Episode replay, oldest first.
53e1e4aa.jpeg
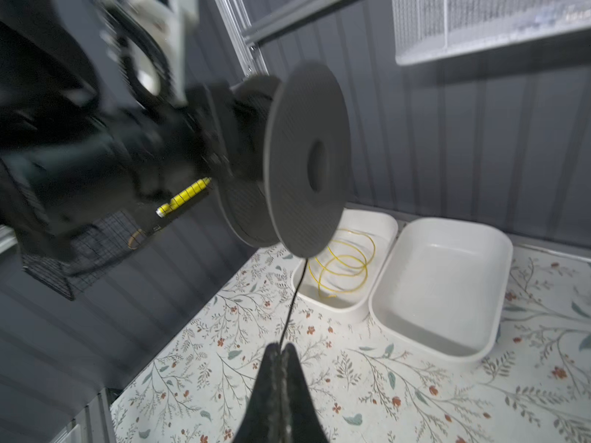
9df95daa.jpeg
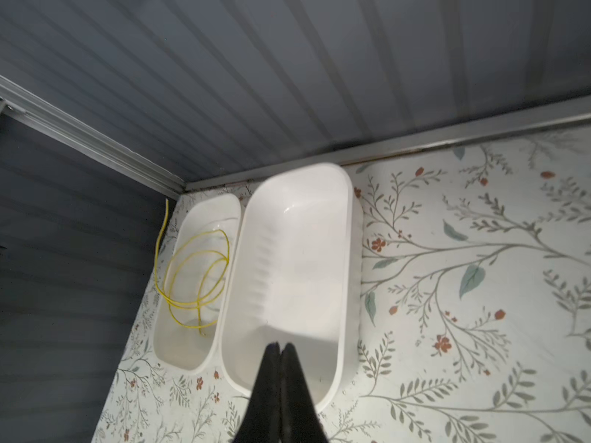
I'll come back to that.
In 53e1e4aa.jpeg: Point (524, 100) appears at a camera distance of 38.2cm.
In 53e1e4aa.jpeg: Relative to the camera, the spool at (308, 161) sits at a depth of 26.6cm.
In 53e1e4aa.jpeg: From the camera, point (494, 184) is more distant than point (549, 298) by 8.2cm.
